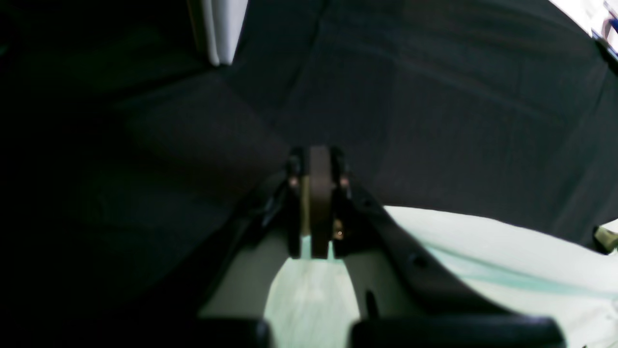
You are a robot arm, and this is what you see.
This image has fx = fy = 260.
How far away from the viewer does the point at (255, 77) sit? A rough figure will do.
256mm

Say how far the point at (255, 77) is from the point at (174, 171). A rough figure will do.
116mm

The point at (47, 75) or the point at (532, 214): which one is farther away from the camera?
the point at (532, 214)

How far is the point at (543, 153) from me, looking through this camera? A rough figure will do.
313mm

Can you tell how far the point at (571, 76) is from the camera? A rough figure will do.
349mm

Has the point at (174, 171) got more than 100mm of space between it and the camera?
yep

